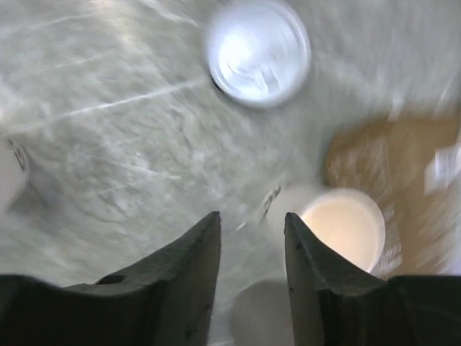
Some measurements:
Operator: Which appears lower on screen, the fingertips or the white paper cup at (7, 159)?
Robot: the fingertips
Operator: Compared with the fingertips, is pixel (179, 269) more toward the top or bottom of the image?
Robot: bottom
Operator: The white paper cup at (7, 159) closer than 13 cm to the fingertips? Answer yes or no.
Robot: no
